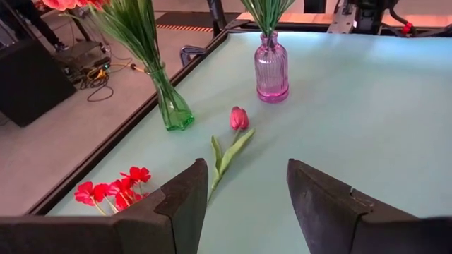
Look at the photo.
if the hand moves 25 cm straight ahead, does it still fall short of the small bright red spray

No.

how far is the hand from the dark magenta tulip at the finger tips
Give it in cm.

30.1 cm.

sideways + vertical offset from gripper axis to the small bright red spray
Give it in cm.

17.5 cm to the left; 14.4 cm down.

